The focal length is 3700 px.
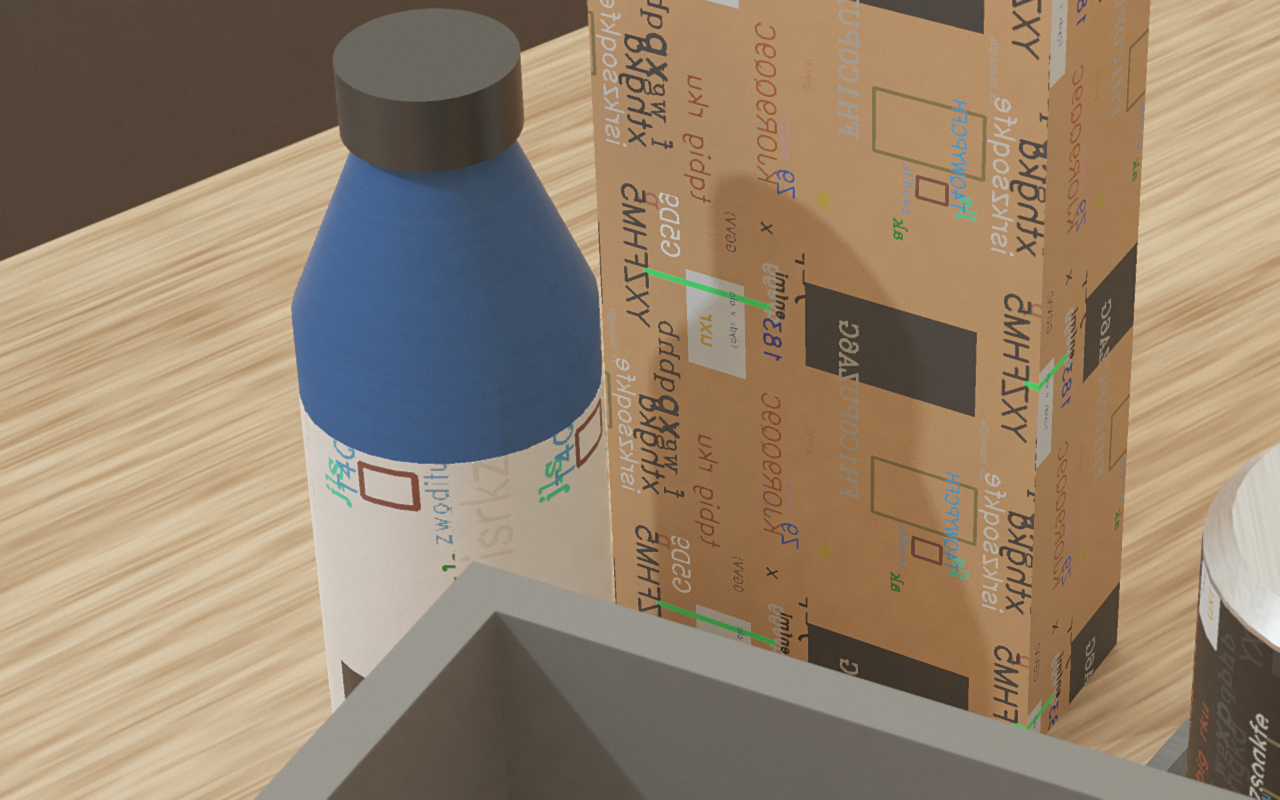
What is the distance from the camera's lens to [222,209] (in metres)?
0.847

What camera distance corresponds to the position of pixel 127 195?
3.213 ft

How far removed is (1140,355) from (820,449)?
0.470ft

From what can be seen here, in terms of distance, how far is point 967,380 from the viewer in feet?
2.093

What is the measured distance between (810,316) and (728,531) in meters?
0.057

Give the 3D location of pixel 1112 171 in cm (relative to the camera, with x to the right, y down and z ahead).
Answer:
(8.1, -3.9, 63.2)

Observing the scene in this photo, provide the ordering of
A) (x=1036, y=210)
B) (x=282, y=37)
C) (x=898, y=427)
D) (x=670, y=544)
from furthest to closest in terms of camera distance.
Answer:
(x=282, y=37) → (x=670, y=544) → (x=898, y=427) → (x=1036, y=210)

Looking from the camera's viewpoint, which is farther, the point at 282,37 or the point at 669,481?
the point at 282,37

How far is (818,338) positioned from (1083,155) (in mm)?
62

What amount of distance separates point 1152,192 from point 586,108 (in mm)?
137

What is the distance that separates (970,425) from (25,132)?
382 millimetres

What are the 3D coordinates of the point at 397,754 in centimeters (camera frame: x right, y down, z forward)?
(-2.8, 4.1, 43.1)

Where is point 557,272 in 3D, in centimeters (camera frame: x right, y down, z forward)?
(-1.3, -2.1, 60.3)

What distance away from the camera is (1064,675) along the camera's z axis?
0.684 metres

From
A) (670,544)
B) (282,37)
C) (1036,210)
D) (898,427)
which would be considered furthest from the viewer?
(282,37)

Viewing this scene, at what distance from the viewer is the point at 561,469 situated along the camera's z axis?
615 mm

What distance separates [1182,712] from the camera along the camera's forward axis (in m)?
0.689

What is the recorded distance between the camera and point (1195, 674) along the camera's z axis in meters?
0.548

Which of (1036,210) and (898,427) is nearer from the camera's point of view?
(1036,210)

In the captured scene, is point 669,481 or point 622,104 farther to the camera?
point 669,481

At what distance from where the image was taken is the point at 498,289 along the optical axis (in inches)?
23.41

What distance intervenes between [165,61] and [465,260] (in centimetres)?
39.3

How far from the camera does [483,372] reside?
0.596 m
